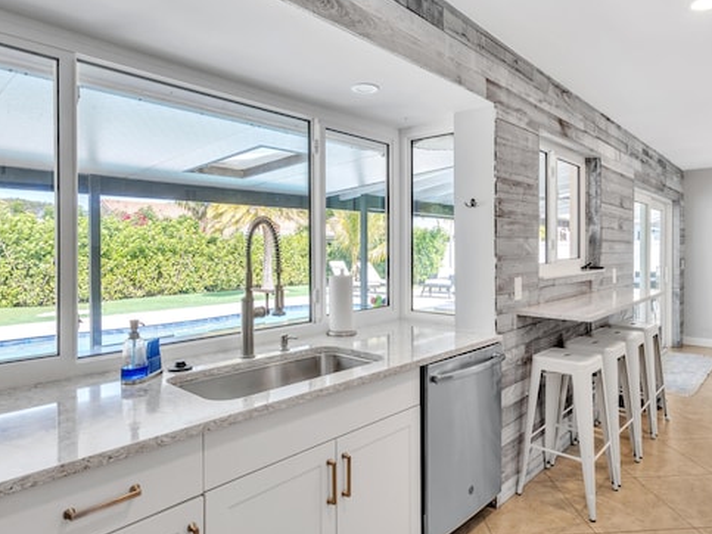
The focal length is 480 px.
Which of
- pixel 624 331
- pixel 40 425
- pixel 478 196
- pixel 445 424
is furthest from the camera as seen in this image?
pixel 624 331

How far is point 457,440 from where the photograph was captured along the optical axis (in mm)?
2174

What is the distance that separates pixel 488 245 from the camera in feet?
8.20

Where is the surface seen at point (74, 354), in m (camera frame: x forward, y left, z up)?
(1.75, 0.95, -0.30)

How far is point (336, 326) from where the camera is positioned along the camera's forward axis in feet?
8.10

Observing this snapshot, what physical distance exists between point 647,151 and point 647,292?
220 cm

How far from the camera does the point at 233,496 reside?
54.9 inches

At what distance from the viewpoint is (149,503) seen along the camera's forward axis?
1.23m

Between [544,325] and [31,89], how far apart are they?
2791mm

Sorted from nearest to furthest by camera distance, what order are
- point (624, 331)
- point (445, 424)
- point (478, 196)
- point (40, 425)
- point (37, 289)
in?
1. point (40, 425)
2. point (37, 289)
3. point (445, 424)
4. point (478, 196)
5. point (624, 331)

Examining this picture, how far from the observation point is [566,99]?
125 inches

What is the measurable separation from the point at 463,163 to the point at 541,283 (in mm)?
964

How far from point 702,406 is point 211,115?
14.6 ft

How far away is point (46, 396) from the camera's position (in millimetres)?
1531

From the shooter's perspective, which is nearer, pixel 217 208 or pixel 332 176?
pixel 217 208

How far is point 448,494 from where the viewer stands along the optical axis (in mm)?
2151

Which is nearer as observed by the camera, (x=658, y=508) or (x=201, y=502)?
(x=201, y=502)

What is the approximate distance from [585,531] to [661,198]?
15.8 ft

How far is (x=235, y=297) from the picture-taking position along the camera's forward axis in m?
2.27

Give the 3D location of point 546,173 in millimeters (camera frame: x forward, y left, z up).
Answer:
(3168, -1296, 637)

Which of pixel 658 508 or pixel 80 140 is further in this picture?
pixel 658 508

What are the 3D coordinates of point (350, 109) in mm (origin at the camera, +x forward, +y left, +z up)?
(2605, 26, 852)

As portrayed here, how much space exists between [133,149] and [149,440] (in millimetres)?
1192
